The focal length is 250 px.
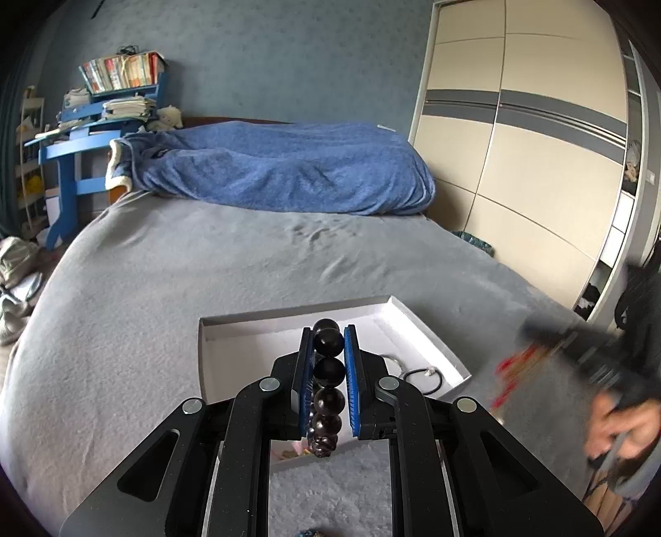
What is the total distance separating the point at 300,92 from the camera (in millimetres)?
1412

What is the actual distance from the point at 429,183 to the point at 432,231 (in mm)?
268

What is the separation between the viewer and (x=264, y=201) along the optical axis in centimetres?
88.5

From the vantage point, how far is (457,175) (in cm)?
152.1

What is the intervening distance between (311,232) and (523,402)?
2.102 ft

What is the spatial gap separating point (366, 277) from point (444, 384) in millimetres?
290

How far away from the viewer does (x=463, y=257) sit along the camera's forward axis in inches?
29.84

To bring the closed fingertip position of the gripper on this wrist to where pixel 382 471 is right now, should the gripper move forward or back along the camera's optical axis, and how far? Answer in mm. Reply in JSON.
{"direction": "forward", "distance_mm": 54}

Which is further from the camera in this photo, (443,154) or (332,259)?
(443,154)

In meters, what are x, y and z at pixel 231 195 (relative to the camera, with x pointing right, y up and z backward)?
(-0.358, 0.279, -0.838)

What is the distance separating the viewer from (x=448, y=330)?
408mm

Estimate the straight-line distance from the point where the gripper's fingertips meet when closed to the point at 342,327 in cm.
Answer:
23.8

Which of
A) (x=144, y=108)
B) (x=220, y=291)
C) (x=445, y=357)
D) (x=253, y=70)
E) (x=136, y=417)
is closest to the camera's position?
(x=136, y=417)

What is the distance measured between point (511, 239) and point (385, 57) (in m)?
1.637

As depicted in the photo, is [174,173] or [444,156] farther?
[444,156]

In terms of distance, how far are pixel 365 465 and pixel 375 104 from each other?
2104 mm

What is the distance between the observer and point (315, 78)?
4.548 ft

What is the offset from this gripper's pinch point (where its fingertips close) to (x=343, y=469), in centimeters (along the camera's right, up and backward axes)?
(1.2, -14.6, -5.3)

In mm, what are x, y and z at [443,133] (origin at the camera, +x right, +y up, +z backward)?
(855, 1056, -1576)

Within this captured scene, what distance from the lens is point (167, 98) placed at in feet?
3.531

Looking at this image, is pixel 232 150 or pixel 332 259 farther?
pixel 232 150

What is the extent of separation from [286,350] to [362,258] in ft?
1.169

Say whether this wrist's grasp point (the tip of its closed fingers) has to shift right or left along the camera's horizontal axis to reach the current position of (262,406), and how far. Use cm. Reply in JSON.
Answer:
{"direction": "left", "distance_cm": 2.0}

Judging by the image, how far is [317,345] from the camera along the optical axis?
0.113 meters

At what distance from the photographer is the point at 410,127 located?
6.058 ft

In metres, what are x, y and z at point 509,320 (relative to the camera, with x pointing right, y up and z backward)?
(0.401, -0.106, -0.461)

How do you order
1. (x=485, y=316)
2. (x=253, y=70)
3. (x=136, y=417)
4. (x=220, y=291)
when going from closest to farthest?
1. (x=136, y=417)
2. (x=220, y=291)
3. (x=485, y=316)
4. (x=253, y=70)
